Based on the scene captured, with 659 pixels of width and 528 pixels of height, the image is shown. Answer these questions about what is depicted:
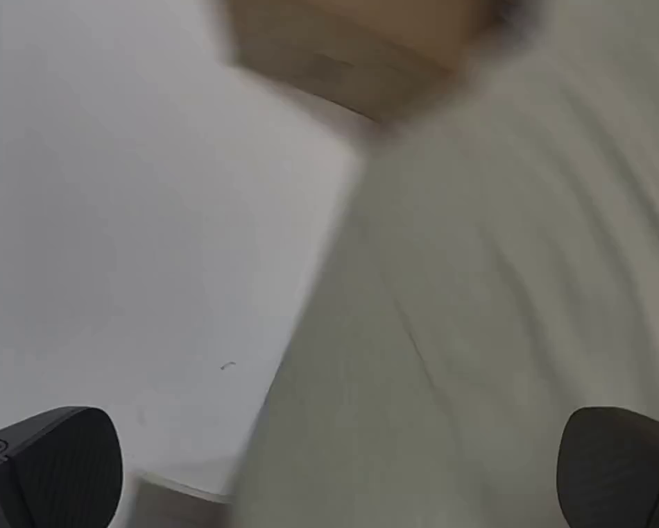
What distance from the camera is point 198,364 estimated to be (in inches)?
50.41

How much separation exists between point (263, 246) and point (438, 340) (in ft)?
2.688

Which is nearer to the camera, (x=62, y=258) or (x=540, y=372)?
(x=540, y=372)

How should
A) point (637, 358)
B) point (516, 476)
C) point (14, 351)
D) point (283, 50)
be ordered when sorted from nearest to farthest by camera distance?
1. point (637, 358)
2. point (516, 476)
3. point (283, 50)
4. point (14, 351)

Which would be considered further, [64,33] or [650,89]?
[64,33]

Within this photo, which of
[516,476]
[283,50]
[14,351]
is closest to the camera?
[516,476]

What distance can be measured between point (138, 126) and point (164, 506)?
4.218 feet

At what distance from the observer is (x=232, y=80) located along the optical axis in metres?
1.096

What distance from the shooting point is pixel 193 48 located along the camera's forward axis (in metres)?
1.046

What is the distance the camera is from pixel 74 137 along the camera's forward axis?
40.77 inches

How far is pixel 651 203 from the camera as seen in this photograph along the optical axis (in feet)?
0.818

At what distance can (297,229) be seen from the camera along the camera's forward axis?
4.060 feet

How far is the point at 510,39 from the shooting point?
482 millimetres

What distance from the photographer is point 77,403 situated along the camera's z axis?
4.058 feet

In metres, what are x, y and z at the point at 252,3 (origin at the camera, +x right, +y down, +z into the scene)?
(-0.146, -0.479, 0.616)

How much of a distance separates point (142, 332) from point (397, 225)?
0.940 meters

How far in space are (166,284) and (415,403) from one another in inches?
37.32

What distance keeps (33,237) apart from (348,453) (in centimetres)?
118.2

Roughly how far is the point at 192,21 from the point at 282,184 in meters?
0.603

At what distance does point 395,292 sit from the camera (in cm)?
68.2

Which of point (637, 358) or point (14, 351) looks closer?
point (637, 358)

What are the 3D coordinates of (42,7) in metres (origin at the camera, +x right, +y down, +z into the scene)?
(-0.971, -0.825, 0.889)

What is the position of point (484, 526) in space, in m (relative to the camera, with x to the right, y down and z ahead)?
(0.146, 0.256, 0.308)
